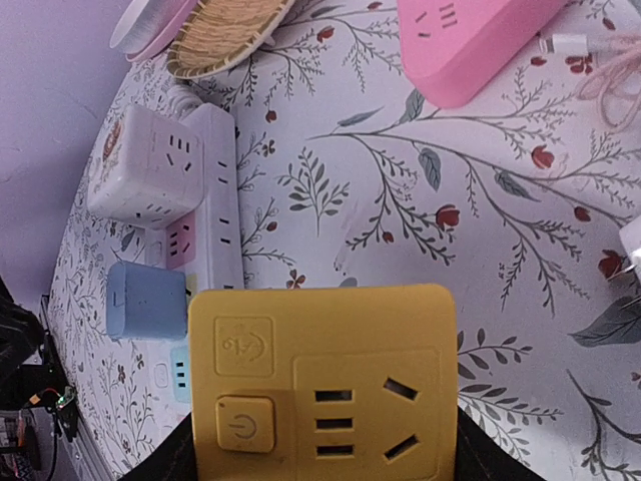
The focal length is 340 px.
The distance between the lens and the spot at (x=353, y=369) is seven centimetres.
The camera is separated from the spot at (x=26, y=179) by forty-four centimetres.
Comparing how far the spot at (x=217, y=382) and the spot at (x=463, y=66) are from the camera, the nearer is the spot at (x=217, y=382).
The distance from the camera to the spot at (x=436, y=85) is fourteen centimetres.
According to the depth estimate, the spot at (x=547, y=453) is ten centimetres from the camera.
